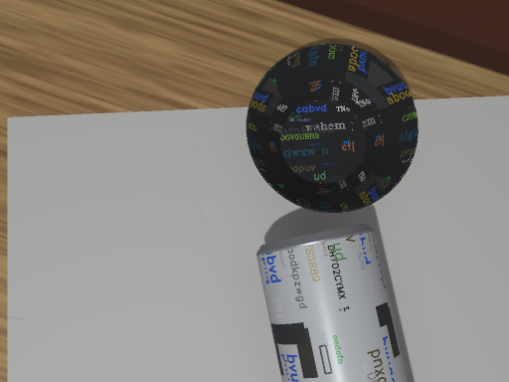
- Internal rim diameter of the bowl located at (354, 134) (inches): 4
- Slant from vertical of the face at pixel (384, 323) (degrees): 44
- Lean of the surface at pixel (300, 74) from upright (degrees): 25
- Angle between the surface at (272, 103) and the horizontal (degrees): 65
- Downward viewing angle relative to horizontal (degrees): 84
